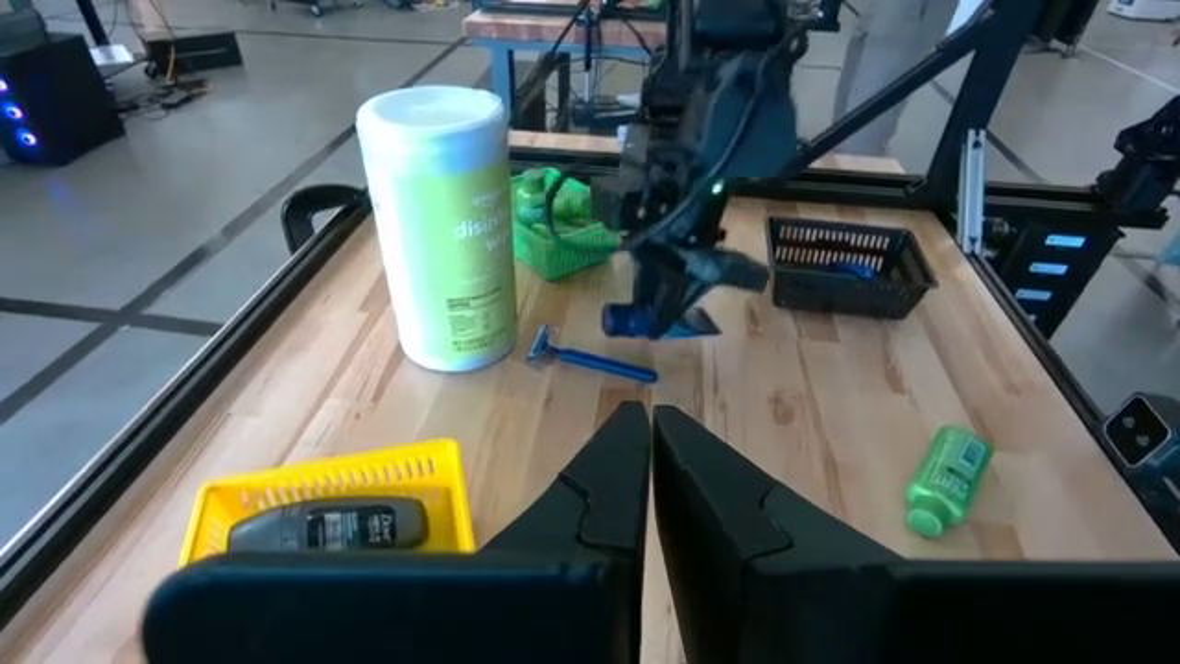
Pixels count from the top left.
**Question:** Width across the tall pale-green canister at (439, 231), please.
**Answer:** 9.8 centimeters.

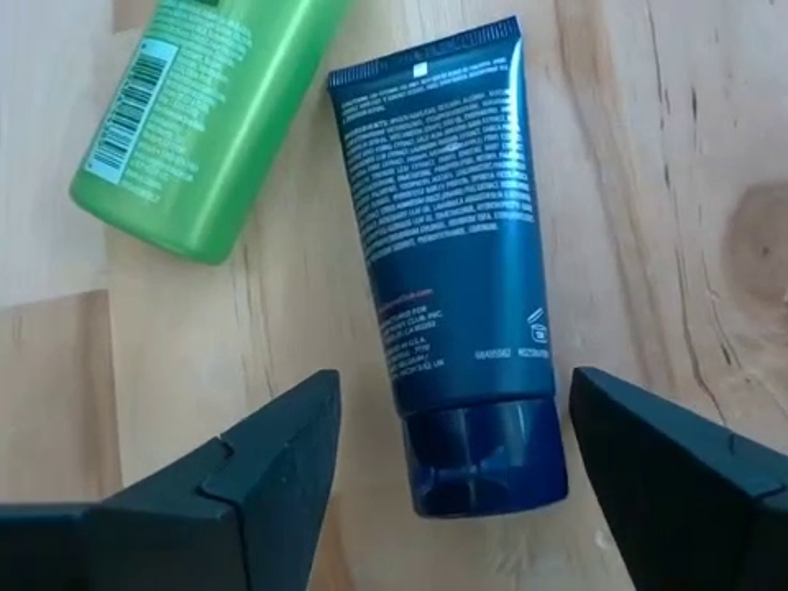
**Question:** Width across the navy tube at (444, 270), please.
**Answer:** 3.3 centimeters.

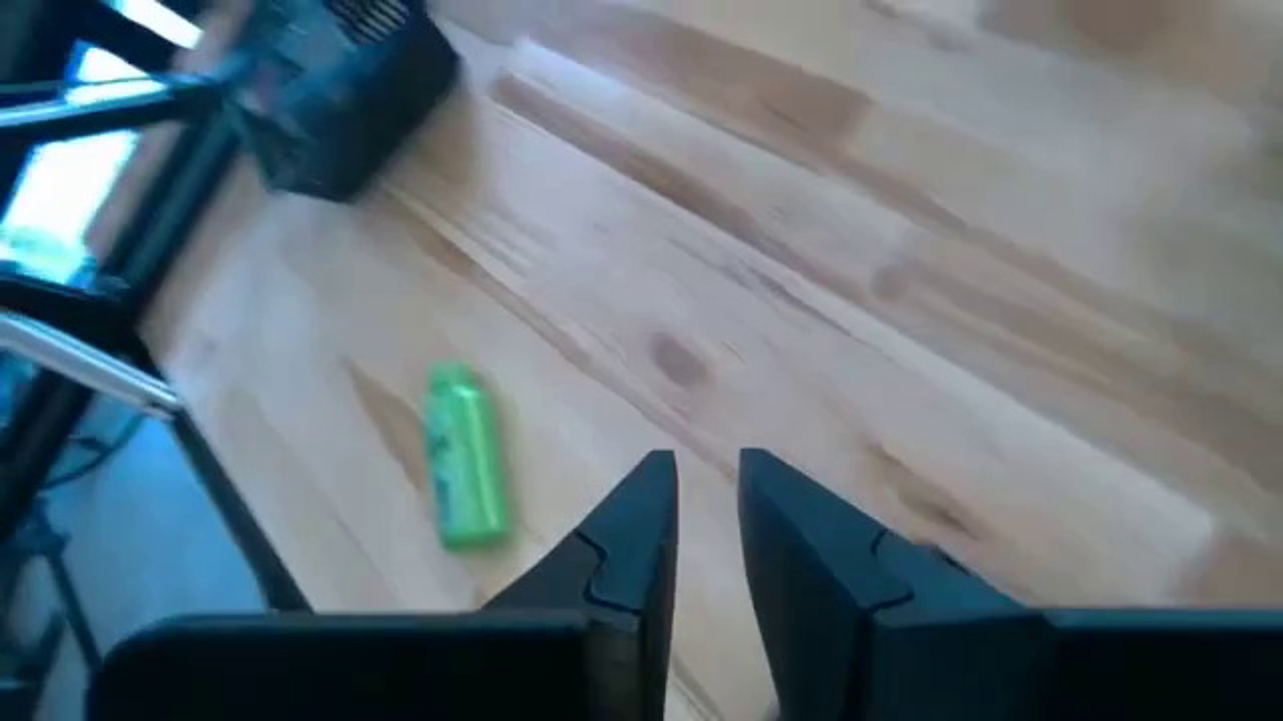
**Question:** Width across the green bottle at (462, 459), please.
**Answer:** 3.6 centimeters.

